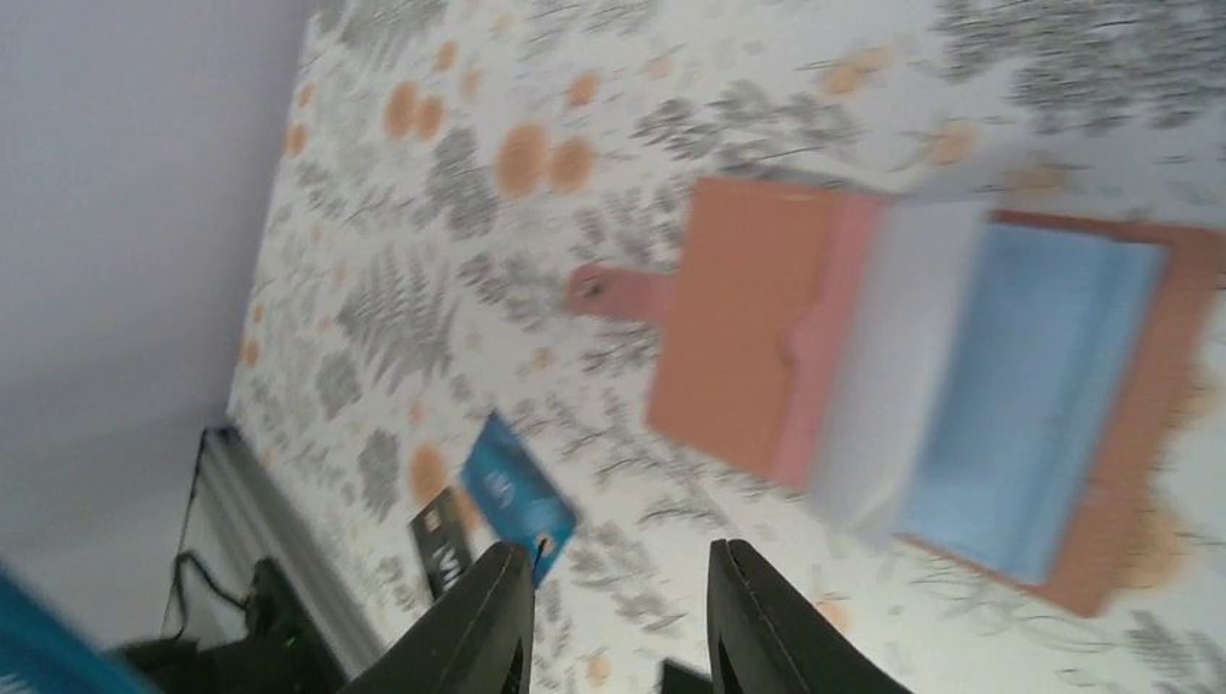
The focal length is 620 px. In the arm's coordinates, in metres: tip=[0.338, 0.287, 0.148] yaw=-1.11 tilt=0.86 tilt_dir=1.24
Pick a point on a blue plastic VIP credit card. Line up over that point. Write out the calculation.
Blue plastic VIP credit card: at (529, 513)
Where the gripper would land: (893, 502)
Offset right in the image ≈ -0.183 m
Offset up in the image ≈ -0.020 m
Image right, in the arm's axes = (cos(yaw), sin(yaw)) = (cos(-1.11), sin(-1.11)) = (0.445, -0.896)
Image up, in the arm's axes = (-sin(yaw), cos(yaw)) = (0.896, 0.445)
Move = offset right × image right + offset up × image up = -0.183 × (0.445, -0.896) + (-0.020) × (0.896, 0.445) = (-0.099, 0.155) m
Goal = tip + move = (0.338, 0.287) + (-0.099, 0.155) = (0.239, 0.442) m
Length of the move = √((-0.099)² + 0.155²) = 0.184 m
Lined up before the move (within 0.02 m)? 0.184 ≥ 0.02, so no
